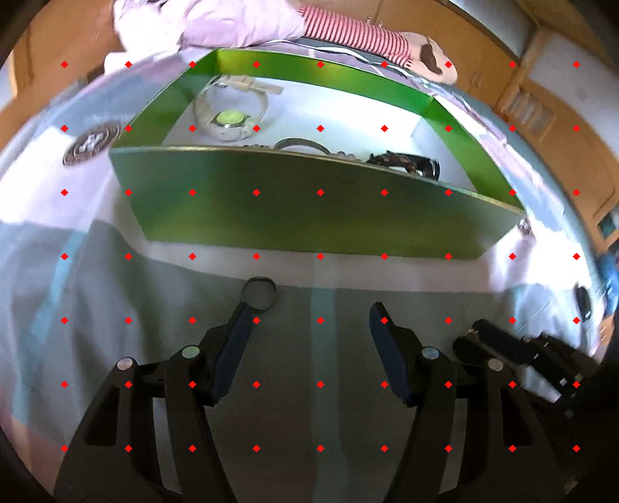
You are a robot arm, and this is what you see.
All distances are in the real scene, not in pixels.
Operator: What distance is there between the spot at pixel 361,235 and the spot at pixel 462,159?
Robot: The spot at pixel 361,235 and the spot at pixel 462,159 are 6.6 inches apart.
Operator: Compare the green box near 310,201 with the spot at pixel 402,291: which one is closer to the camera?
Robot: Of the green box near 310,201 and the spot at pixel 402,291, nearest the camera position is the green box near 310,201.
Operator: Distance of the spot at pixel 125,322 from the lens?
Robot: From where the picture was taken, the spot at pixel 125,322 is about 3.5 inches away.
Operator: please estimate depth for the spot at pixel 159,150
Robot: Looking through the camera, the spot at pixel 159,150 is about 2.9 inches away.
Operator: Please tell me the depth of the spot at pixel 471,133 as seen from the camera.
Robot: The spot at pixel 471,133 appears at a camera distance of 16.8 inches.
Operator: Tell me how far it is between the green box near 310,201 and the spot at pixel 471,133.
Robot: The green box near 310,201 and the spot at pixel 471,133 are 22.2 inches apart.
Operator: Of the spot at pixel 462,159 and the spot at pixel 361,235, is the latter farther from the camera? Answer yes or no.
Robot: No
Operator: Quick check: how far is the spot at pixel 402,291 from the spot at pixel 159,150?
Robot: A string stretched from the spot at pixel 402,291 to the spot at pixel 159,150 would measure 6.2 inches.
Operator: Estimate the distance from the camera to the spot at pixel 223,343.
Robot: Looking through the camera, the spot at pixel 223,343 is about 3.1 inches away.
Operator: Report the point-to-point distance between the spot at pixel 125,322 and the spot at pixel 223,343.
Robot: As the crow flies, the spot at pixel 125,322 to the spot at pixel 223,343 is 2.5 inches.
